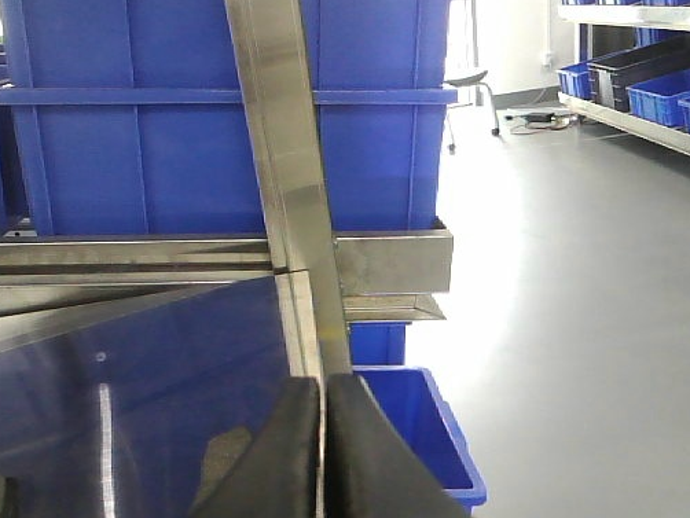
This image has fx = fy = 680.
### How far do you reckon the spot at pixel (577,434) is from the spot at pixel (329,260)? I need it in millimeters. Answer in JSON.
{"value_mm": 1621}

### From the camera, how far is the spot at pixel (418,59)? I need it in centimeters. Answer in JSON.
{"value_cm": 73.7}

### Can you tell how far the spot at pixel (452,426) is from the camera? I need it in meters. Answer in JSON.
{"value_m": 1.239}

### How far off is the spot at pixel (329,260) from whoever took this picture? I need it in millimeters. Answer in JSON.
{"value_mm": 677}

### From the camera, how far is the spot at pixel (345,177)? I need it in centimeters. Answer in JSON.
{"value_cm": 76.9}

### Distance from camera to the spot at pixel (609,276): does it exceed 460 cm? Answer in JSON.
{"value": false}

